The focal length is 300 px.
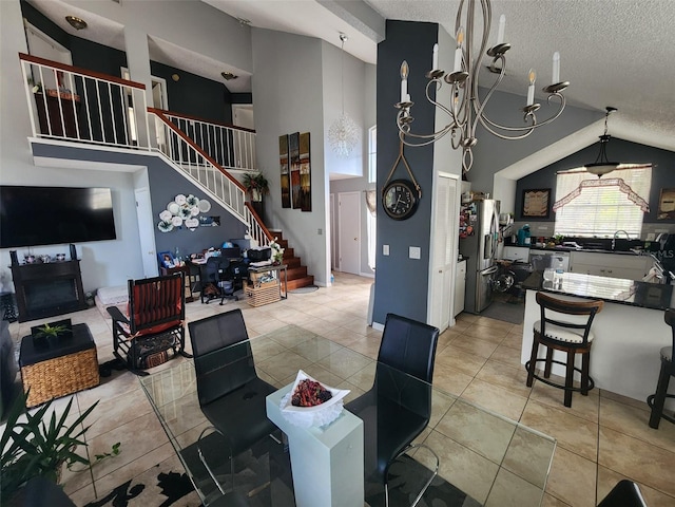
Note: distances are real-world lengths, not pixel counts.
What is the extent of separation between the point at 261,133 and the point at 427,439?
7.04 m

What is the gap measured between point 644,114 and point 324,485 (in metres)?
4.64

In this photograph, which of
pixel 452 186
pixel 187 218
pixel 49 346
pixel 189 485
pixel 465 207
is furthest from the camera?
pixel 187 218

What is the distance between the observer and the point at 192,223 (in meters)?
5.66

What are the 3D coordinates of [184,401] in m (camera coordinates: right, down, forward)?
(-1.01, 0.97, 1.94)

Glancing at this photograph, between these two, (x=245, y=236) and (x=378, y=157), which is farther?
(x=245, y=236)

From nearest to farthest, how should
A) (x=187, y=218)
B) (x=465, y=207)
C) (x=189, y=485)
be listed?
(x=189, y=485) < (x=465, y=207) < (x=187, y=218)

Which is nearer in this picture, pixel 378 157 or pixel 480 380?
pixel 480 380

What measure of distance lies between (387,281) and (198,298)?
12.1 ft

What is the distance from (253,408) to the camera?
1.81 meters

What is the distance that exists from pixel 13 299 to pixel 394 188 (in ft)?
19.2

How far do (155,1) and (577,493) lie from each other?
8.57m

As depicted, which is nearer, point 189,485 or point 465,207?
point 189,485

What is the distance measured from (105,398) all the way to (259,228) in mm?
4214

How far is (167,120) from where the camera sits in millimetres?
5426

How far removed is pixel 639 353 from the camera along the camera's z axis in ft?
7.92

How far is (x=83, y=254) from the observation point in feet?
17.3

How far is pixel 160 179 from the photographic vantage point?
5.18 metres

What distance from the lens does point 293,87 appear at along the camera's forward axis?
6.25m

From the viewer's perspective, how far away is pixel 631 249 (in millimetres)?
5004

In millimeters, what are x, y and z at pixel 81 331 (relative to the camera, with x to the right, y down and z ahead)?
(-2517, 763, 2914)

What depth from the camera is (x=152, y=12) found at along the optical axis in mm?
5496

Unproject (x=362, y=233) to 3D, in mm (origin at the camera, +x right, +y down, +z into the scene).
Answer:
(608, -479, 7270)
